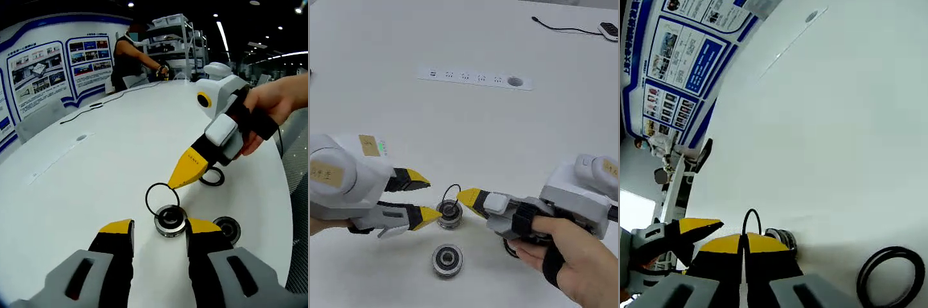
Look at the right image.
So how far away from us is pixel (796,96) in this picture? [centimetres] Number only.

23.5

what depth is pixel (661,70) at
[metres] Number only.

1.997

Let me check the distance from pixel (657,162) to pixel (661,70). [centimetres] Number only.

252.8

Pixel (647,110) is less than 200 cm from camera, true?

no

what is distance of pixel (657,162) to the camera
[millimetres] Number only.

3580

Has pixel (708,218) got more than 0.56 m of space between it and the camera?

no

